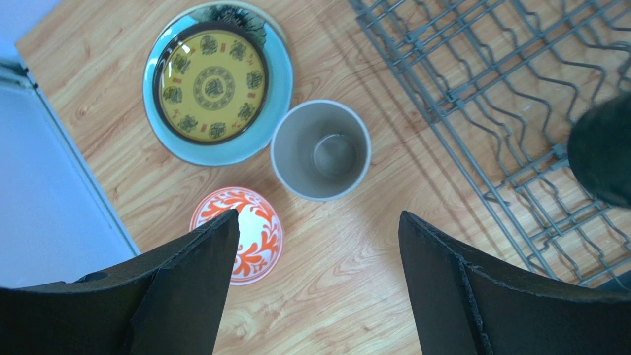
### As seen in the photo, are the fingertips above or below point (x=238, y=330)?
above

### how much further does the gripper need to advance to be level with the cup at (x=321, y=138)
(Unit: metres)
0.217

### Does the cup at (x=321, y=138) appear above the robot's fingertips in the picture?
yes

